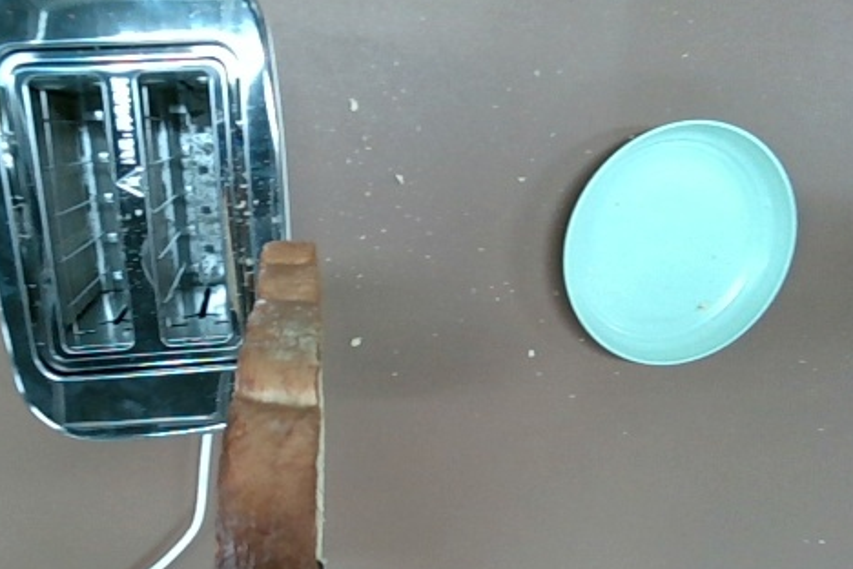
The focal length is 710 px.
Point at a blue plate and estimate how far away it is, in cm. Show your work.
Pixel: (682, 232)
Opposite edges: (590, 333), (771, 151)
Apparent size = sqrt((771 - 590)**2 + (333 - 151)**2) = 257 px
True size ~ 19.9 cm
Depth = focal length * true size / apparent size = 710 * 19.9 / 257 = 55.0 cm
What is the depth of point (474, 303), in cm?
58.4
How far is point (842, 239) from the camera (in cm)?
60.3
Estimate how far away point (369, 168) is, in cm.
54.5
